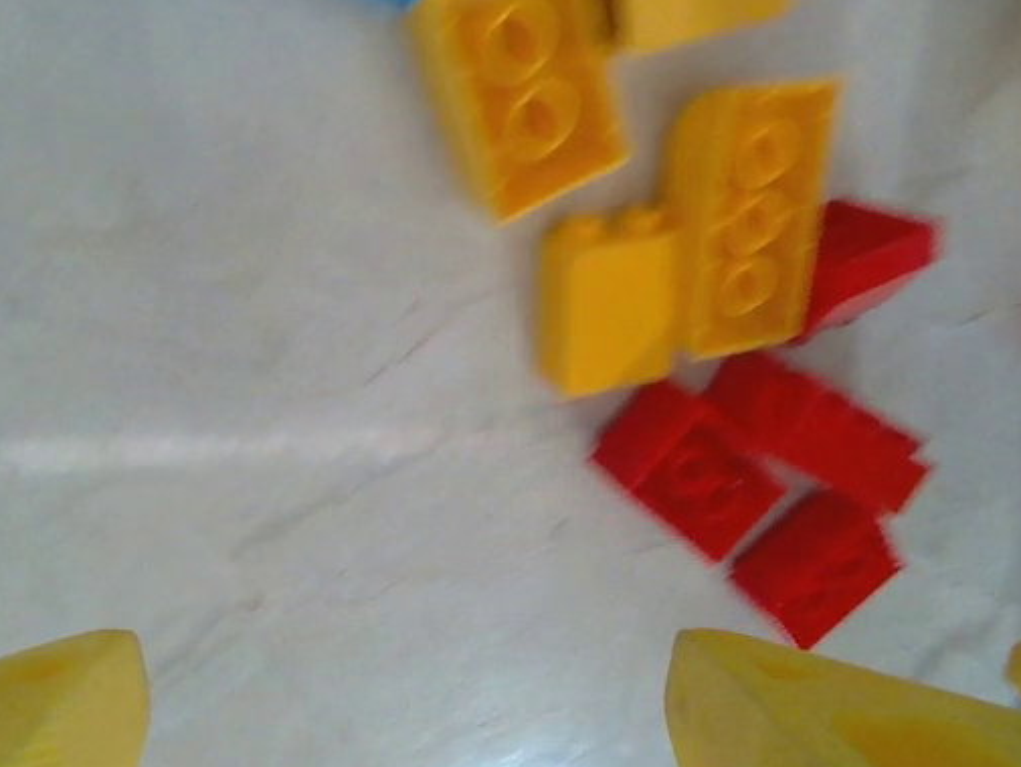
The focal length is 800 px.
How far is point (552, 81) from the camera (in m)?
0.158
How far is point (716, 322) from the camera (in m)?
0.197
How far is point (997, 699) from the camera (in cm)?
37.0
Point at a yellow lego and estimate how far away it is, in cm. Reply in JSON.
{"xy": [504, 29], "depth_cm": 15.1}
